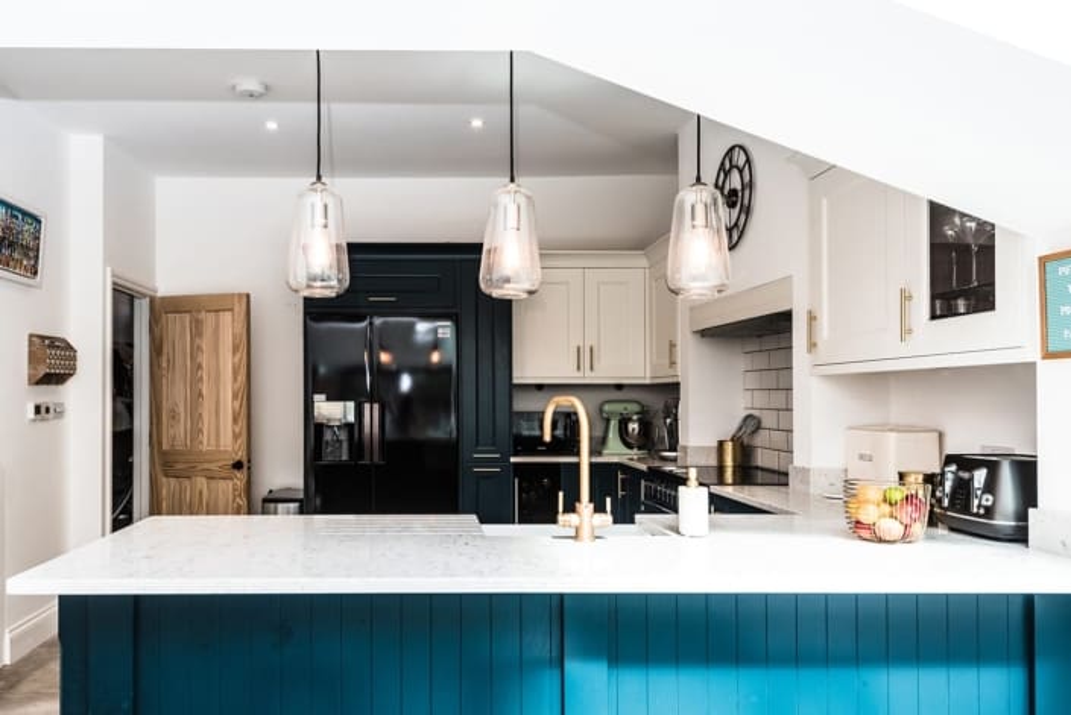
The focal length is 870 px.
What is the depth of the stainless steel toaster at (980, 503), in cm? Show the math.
Endpoints: (937, 497), (1037, 497)
Actual span ≈ 26.0 cm
Span in the image = 1037 − 937 = 100 px
Distance from the camera = focal length × actual span / span in the image = 870 × 26.0 / 100 = 226.2 cm
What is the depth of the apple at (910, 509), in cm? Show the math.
Endpoints: (909, 491), (909, 525)
Actual span ≈ 8.5 cm
Span in the image = 525 − 491 = 34 px
Distance from the camera = focal length × actual span / span in the image = 870 × 8.5 / 34 = 217.5 cm
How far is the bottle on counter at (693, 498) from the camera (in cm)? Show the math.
Endpoints: (693, 467), (693, 537)
Actual span ≈ 18.8 cm
Span in the image = 537 − 467 = 70 px
Distance from the camera = focal length × actual span / span in the image = 870 × 18.8 / 70 = 233.7 cm
